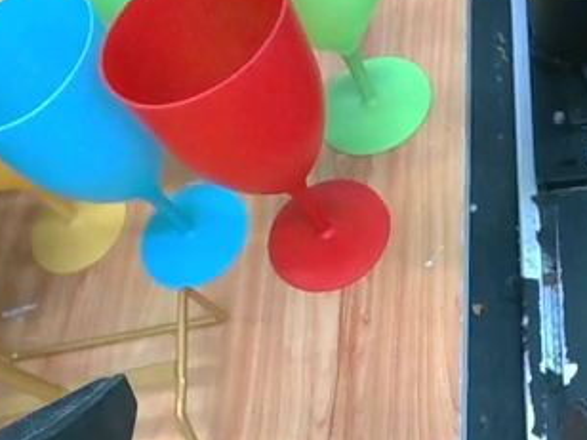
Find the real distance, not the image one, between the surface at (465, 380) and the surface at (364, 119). about 182 millimeters
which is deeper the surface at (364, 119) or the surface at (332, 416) the surface at (364, 119)
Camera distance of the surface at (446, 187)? about 430 millimeters
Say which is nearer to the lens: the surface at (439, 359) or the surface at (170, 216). the surface at (439, 359)
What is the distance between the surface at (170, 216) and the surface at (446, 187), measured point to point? about 165 millimeters
